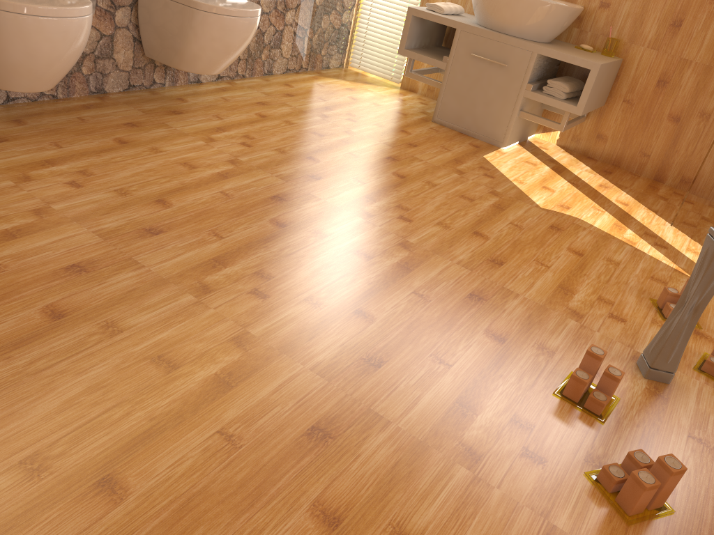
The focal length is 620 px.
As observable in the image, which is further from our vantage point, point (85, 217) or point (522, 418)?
point (85, 217)

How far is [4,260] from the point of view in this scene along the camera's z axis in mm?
1634

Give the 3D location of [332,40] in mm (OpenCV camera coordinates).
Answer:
(-162, -1528, 4163)

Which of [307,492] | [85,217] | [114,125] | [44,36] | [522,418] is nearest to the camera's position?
[307,492]

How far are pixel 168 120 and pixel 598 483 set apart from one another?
7.52 ft

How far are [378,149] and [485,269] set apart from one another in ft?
3.66

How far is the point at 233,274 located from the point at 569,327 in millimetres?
1044

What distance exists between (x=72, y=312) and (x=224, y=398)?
0.47m

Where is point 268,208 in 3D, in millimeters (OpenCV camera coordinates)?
(-317, -212, 2222)

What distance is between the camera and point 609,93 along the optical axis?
3545 millimetres

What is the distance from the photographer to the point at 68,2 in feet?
6.89

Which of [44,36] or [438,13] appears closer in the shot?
[44,36]

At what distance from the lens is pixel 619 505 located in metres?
1.32

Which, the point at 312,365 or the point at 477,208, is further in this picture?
the point at 477,208

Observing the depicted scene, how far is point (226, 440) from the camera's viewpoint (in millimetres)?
1260

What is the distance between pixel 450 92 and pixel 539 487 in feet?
8.78

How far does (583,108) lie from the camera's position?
10.4 ft

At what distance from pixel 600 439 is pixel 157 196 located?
1.57 meters

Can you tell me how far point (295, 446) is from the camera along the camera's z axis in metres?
1.28

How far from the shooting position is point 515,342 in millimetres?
1793

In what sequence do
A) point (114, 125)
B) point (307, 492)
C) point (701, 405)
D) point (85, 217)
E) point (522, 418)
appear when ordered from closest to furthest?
point (307, 492) < point (522, 418) < point (701, 405) < point (85, 217) < point (114, 125)

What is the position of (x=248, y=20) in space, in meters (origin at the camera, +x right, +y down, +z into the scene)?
(-0.48, -1.09, 2.73)

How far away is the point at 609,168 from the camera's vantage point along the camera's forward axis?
11.7ft
